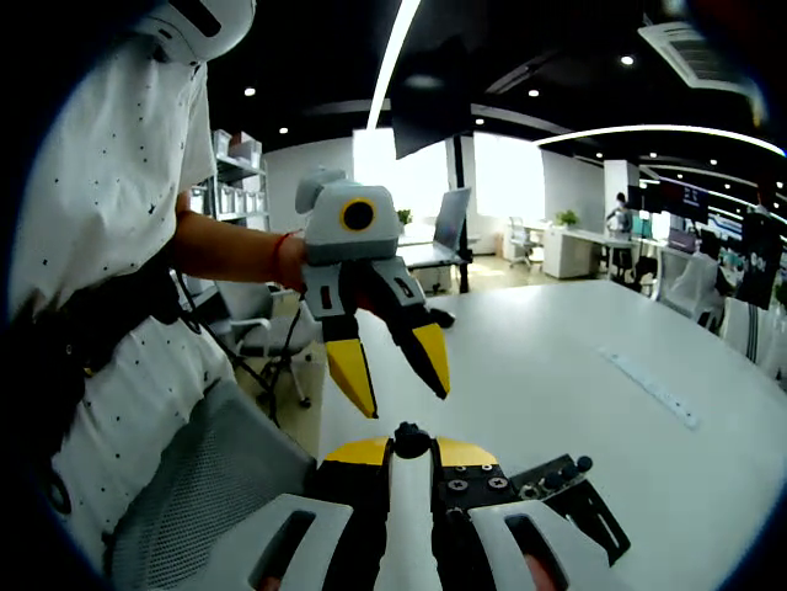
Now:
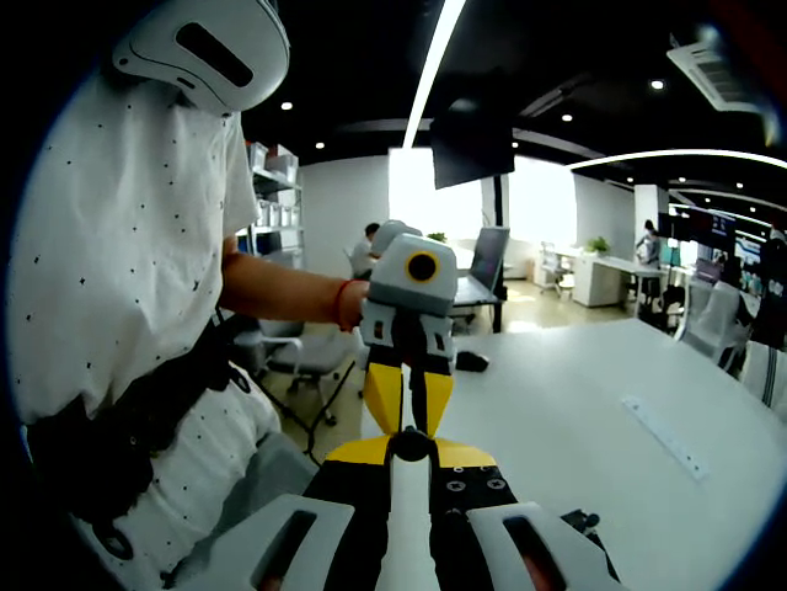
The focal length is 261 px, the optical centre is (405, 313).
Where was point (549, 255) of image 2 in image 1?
[517, 229]
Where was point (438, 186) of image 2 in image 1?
[399, 158]
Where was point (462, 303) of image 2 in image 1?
[425, 264]
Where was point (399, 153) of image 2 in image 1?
[363, 134]
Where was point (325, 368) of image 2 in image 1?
[294, 348]
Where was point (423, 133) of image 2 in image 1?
[386, 113]
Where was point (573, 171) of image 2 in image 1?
[541, 147]
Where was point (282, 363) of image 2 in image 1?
[252, 347]
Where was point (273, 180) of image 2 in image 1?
[237, 167]
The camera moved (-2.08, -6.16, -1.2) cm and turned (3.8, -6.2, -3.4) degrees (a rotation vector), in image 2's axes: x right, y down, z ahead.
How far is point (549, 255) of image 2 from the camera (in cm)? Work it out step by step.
Match in image 1: (517, 229)
Lens distortion: too large to triangulate
Estimated depth ≈ 392.3 cm
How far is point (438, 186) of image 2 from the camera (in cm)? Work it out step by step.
Match in image 1: (399, 158)
Lens distortion: too large to triangulate
Estimated depth ≈ 108.3 cm
